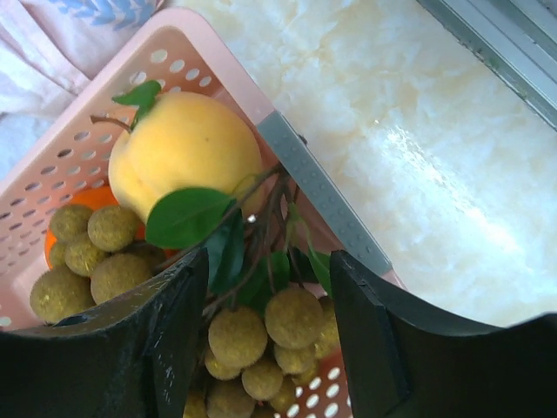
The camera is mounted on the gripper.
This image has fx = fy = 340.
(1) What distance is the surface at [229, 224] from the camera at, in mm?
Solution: Around 158 mm.
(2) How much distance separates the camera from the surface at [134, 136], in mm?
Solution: 159 mm from the camera.
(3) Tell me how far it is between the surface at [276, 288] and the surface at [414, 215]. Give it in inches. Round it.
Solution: The distance is about 4 in.
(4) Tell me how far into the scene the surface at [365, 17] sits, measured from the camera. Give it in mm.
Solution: That's 202 mm.
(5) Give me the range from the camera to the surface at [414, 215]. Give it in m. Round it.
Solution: The camera is 0.21 m from the surface at [414, 215].
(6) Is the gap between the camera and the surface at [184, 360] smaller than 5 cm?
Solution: no
